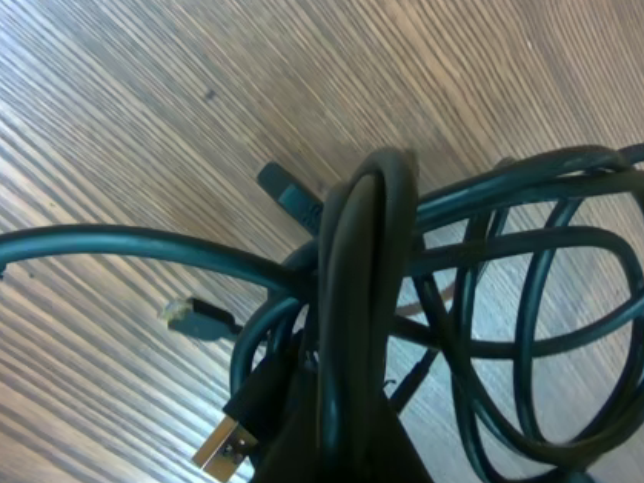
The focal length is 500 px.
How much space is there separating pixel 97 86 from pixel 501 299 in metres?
0.205

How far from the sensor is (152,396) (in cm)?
23.9

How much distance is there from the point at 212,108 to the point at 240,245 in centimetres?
5.8

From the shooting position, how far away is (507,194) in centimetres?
11.4

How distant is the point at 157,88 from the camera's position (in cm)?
18.3

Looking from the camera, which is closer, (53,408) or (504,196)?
(504,196)

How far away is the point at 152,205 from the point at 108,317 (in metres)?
0.056

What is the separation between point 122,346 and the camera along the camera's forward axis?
225 millimetres

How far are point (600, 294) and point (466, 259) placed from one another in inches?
7.62

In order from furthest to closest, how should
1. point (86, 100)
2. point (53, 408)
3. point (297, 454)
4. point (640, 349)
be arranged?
point (53, 408) → point (86, 100) → point (640, 349) → point (297, 454)

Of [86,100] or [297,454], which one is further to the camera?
[86,100]

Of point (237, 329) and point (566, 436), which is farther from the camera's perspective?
point (566, 436)

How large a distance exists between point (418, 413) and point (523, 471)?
0.100 meters

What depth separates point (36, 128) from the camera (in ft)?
0.598

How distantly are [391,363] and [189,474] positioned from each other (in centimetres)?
12.0

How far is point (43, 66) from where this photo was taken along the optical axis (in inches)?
6.87

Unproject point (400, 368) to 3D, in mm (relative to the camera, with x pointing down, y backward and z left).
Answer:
(65, -257, -41)

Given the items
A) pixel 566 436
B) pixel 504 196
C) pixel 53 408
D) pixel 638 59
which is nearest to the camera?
pixel 504 196

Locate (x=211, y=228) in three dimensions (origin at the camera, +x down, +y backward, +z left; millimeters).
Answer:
(-5, -209, 45)

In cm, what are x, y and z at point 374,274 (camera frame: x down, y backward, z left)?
(0.5, -7.3, -0.8)

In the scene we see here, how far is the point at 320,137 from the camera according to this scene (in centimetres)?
20.2

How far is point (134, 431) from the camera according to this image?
245mm

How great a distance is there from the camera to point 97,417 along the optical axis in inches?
9.39
